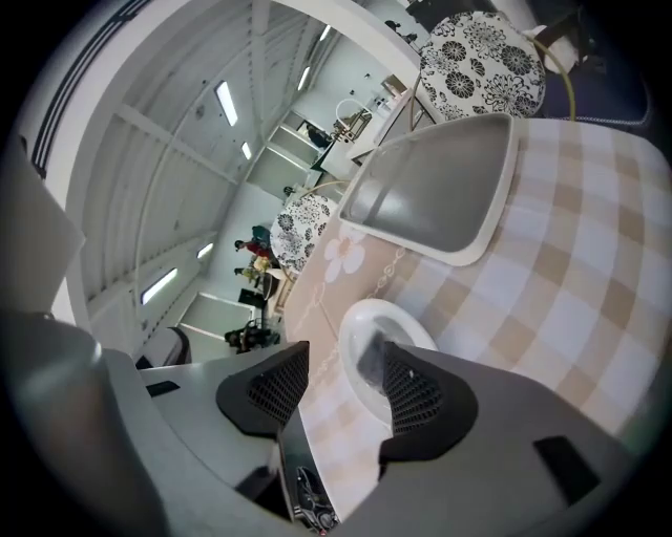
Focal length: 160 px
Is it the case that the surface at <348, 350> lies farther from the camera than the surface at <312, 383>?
no
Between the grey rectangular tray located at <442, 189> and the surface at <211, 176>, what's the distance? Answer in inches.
170.5in
